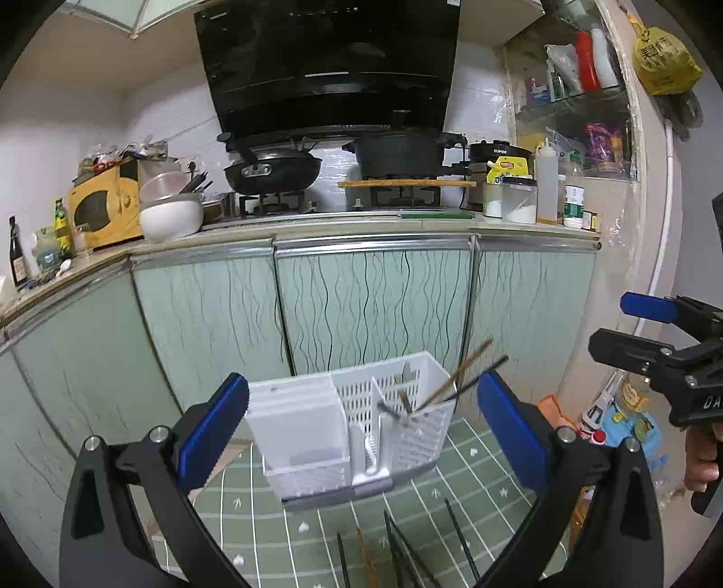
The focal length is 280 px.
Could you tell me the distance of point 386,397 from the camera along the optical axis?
370 mm

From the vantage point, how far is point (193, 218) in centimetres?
60.1

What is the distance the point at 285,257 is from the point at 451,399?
450mm

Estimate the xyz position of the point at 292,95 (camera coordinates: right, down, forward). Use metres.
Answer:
(-0.252, -0.746, 0.793)

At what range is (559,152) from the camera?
0.749m

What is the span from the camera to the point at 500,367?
2.312ft

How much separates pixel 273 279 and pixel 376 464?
449mm

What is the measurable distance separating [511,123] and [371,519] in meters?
1.424

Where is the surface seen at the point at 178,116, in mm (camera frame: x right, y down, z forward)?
(-872, -874, 895)

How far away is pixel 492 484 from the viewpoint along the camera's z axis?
12.79 inches

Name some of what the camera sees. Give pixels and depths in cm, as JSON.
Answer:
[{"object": "white slotted utensil holder", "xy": [357, 429], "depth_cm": 28.0}, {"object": "black pot", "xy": [397, 153], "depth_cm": 71.7}]

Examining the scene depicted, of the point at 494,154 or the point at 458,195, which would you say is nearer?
the point at 494,154

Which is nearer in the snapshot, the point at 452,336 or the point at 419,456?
the point at 419,456

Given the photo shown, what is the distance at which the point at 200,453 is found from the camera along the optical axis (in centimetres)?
6.6

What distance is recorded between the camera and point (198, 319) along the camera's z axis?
63.9cm

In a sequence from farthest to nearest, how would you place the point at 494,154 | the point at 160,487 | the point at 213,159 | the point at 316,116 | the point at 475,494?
1. the point at 213,159
2. the point at 316,116
3. the point at 494,154
4. the point at 475,494
5. the point at 160,487

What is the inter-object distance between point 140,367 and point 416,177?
98.7 cm

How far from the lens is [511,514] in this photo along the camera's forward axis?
266 mm
